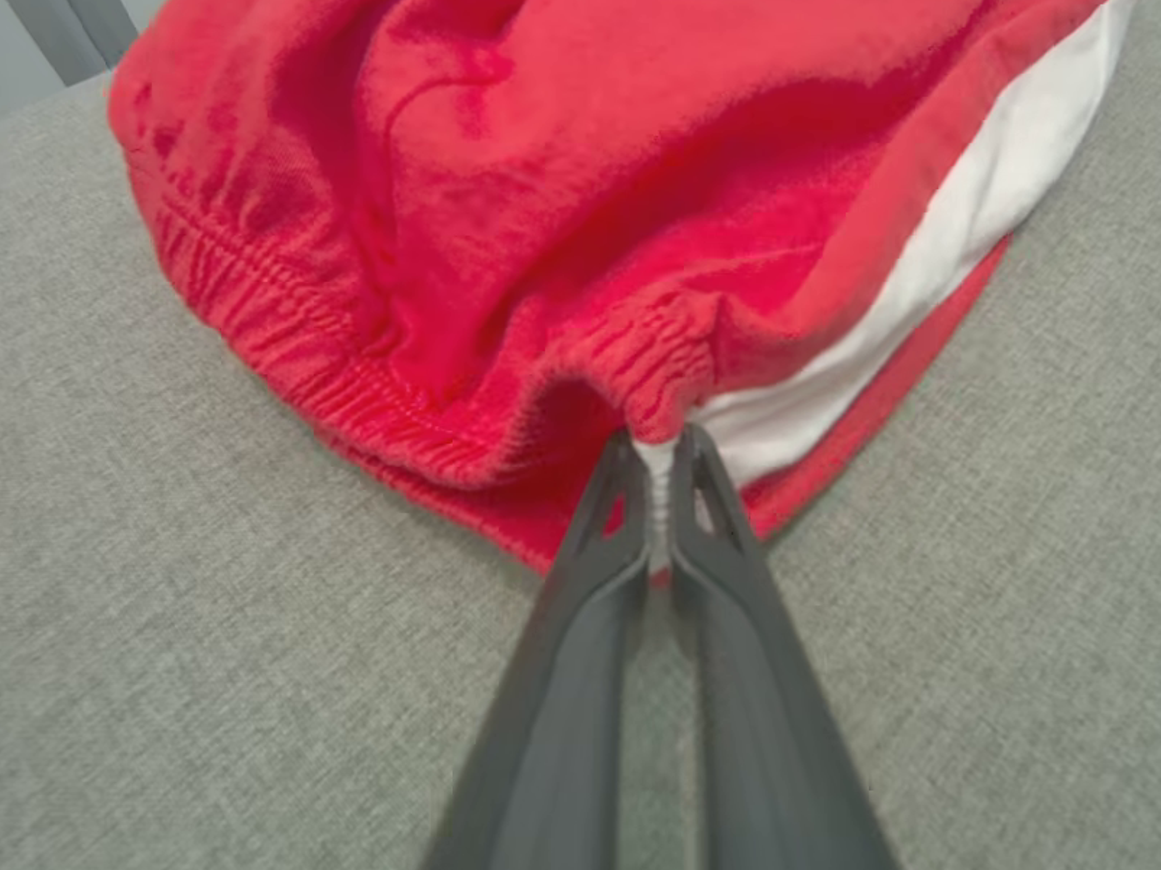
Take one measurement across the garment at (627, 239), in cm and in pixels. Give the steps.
Actual span ≈ 18.8 cm
Edge pixels: (155, 239), (1002, 239)
Span in pixels = 1002 - 155 = 847 px
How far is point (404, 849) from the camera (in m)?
0.107
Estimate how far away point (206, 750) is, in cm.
11.4
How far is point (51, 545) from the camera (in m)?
0.136
